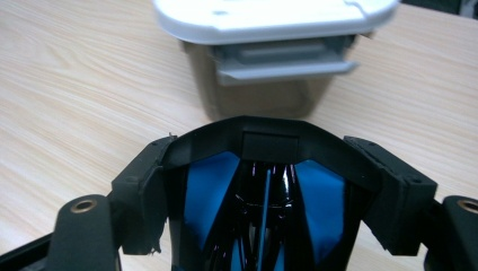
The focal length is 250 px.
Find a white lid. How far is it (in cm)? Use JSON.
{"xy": [204, 22], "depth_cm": 14.1}
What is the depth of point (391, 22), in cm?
37.2
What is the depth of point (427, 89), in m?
0.287
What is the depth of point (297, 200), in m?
0.071
